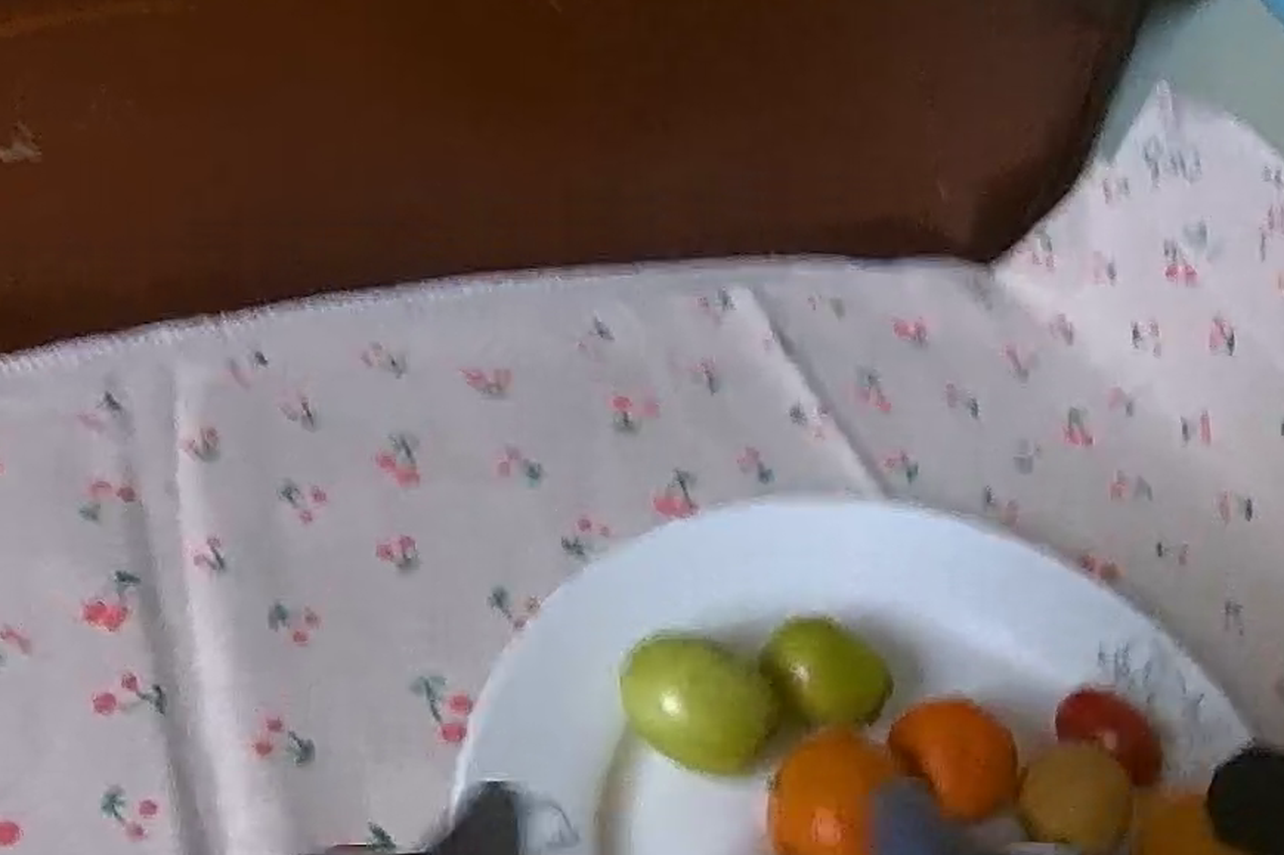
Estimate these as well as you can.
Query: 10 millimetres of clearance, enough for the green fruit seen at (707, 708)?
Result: nope
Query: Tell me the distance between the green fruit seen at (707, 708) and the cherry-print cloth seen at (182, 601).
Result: about 129 millimetres
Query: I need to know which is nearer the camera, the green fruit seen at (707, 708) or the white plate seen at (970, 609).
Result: the green fruit
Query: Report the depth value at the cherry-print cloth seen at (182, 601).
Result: about 245 millimetres
